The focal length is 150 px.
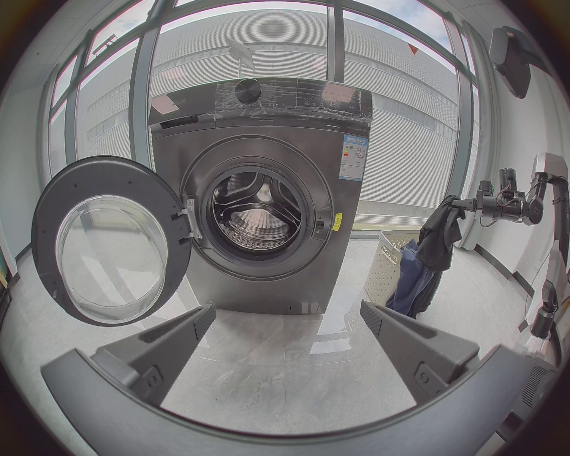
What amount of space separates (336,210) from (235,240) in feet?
1.274

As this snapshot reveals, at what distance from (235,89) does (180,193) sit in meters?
0.313

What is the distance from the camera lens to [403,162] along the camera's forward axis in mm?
1083

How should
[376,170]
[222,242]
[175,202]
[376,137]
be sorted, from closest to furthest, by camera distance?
[175,202] < [222,242] < [376,137] < [376,170]

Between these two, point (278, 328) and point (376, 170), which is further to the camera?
point (376, 170)

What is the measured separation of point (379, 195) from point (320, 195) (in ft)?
3.708

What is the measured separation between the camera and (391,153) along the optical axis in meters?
1.053

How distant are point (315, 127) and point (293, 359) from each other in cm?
75.2

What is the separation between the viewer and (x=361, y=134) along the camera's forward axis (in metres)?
0.318

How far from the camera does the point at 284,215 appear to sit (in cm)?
74.2

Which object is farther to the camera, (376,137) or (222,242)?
(376,137)

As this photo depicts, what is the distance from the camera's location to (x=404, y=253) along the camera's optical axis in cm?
48.5

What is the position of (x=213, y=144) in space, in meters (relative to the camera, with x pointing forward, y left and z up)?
(0.334, 0.176, 0.207)

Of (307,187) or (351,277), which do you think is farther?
(351,277)

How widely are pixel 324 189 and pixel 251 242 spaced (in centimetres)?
36.6

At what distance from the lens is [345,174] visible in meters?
0.367

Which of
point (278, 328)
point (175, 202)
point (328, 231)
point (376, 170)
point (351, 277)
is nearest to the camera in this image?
point (175, 202)

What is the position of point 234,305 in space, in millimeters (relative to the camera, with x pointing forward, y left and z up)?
(617, 217, -340)

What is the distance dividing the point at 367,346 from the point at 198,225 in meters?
0.807

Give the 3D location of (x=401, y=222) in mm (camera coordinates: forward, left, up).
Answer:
(1360, -1210, 49)

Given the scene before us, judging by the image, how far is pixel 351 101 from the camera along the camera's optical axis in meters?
0.278

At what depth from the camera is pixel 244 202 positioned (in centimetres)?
71.3

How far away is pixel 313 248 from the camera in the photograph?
47.7cm
